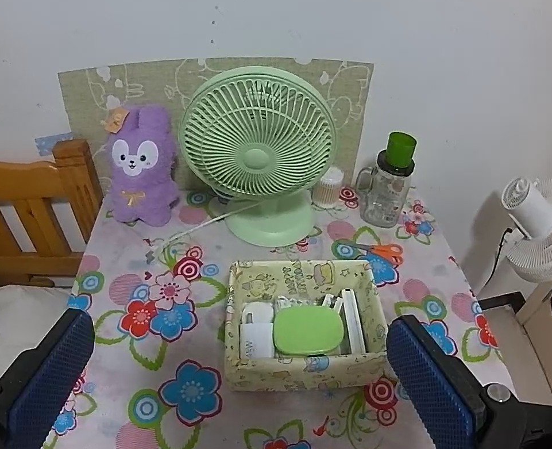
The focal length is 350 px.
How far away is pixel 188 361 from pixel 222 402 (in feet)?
0.258

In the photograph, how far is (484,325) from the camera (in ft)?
1.717

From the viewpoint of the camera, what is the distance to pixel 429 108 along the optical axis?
68.4 centimetres

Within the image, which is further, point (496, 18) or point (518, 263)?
point (518, 263)

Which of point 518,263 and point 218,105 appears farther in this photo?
point 518,263

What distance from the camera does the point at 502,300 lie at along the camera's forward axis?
1.386 m

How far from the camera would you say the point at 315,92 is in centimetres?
42.4

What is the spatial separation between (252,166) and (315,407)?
13.20 inches

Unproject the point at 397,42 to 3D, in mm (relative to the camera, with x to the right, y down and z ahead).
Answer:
(240, -339, 578)

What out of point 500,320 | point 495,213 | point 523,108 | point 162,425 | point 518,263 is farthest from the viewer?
point 500,320

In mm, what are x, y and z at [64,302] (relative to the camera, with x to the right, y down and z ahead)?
(-396, 152, 571)

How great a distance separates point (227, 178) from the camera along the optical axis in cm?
49.6

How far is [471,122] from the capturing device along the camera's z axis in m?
0.719

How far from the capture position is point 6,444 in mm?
49

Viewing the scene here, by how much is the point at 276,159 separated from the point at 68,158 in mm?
431

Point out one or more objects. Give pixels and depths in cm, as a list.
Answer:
- floral-cloth table [177, 442]: 37.2 cm
- small jar [329, 189]: 69.4 cm
- green fan [257, 160]: 46.0 cm
- patterned box [306, 376]: 39.0 cm
- green-capped bottle [389, 183]: 62.2 cm
- purple plush rabbit [142, 172]: 58.9 cm

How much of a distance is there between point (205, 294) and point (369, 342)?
0.264m

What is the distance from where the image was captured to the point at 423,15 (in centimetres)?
54.2
